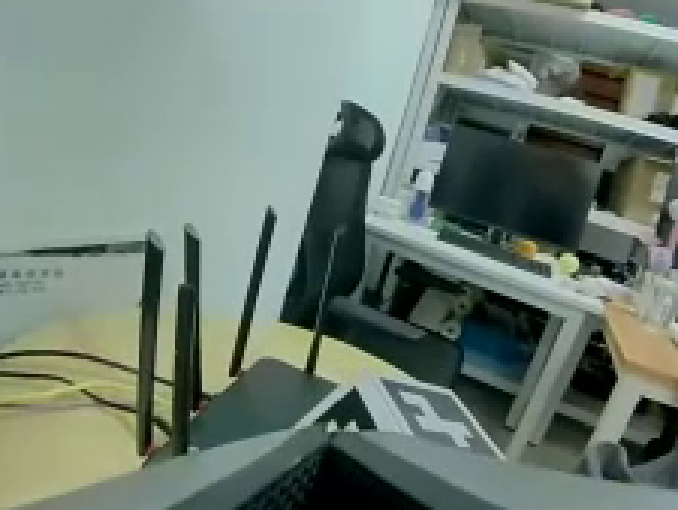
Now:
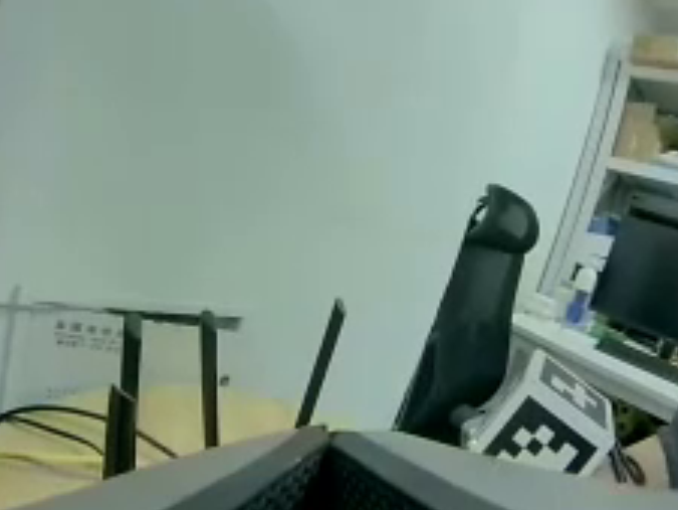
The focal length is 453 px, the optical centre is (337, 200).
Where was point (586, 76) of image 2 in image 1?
[421, 0]
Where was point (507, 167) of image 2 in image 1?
[353, 83]
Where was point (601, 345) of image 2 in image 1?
[441, 236]
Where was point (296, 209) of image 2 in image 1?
[189, 133]
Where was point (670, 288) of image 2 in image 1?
[497, 185]
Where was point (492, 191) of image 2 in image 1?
[345, 107]
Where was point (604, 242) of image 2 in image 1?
[438, 149]
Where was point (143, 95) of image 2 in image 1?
[49, 29]
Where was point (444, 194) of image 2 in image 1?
[310, 111]
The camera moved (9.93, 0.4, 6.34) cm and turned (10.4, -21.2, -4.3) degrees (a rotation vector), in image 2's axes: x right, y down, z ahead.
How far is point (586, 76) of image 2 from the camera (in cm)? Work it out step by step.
Match in image 1: (421, 0)
Lens distortion: too large to triangulate
Depth ≈ 173.8 cm
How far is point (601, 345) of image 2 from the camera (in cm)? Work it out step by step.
Match in image 1: (441, 236)
Lens distortion: too large to triangulate
Depth ≈ 136.1 cm
